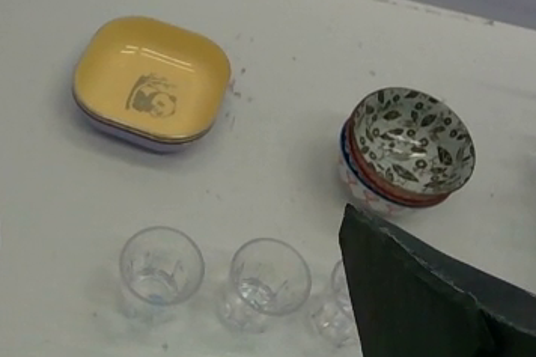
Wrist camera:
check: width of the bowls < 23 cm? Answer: yep
